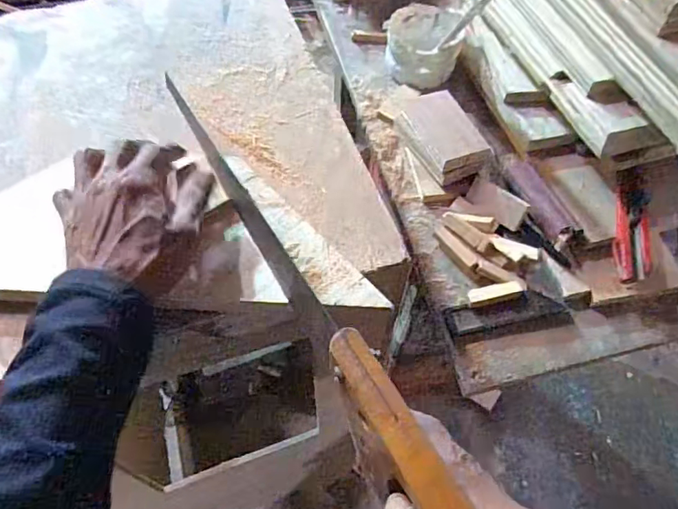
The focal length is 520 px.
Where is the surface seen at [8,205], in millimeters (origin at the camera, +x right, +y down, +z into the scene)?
(-260, -39, 413)

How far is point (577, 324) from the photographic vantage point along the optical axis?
0.470 m

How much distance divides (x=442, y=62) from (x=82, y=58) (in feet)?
1.275

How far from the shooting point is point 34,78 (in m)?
0.514

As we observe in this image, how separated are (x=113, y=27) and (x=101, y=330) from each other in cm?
39.5

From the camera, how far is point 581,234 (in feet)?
1.588

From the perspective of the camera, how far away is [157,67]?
52.1cm

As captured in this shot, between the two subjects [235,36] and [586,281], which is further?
[235,36]

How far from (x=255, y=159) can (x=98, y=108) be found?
16.5 centimetres

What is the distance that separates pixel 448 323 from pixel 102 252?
0.960ft

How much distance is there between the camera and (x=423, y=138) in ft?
1.759

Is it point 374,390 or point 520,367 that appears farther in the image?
point 520,367

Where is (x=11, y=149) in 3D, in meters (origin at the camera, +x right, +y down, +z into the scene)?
(-0.291, -0.093, 0.465)

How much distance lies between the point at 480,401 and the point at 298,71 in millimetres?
358

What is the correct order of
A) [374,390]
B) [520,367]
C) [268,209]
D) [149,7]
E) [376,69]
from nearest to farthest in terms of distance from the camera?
[374,390]
[268,209]
[520,367]
[149,7]
[376,69]

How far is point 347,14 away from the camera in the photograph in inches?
27.31

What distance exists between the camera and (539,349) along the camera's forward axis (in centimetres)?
46.1

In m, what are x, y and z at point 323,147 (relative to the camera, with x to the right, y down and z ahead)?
(-0.014, -0.098, 0.470)

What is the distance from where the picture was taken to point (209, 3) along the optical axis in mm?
583

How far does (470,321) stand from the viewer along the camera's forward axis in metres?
0.466

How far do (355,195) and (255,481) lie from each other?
96.0 cm

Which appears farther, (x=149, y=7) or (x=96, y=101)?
(x=149, y=7)

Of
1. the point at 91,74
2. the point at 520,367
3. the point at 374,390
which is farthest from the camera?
the point at 91,74
